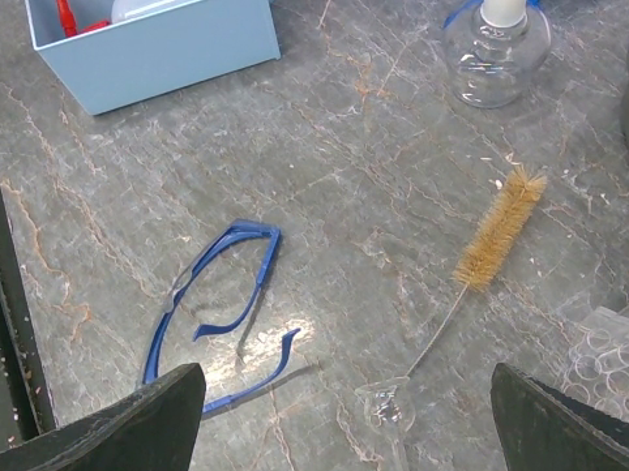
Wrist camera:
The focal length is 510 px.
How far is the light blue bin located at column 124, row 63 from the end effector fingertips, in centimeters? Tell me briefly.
Something like 35.4 centimeters.
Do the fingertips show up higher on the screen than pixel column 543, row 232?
No.
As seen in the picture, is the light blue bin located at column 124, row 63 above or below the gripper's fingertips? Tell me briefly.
The light blue bin located at column 124, row 63 appears above the gripper's fingertips in the picture.
